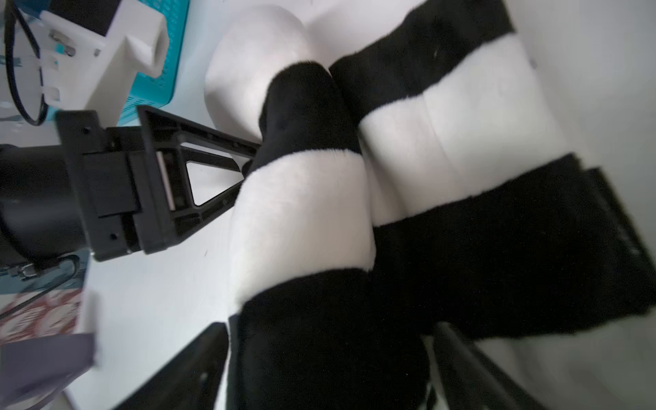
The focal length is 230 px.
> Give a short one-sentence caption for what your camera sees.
A robot gripper reaches in from the left towards a folded striped cloth on a pale surface.
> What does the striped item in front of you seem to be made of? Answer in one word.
Fabric
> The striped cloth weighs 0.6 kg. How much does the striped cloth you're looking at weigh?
0.6 kg
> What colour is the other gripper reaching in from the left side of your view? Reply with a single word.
Black
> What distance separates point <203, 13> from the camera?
36.8 cm
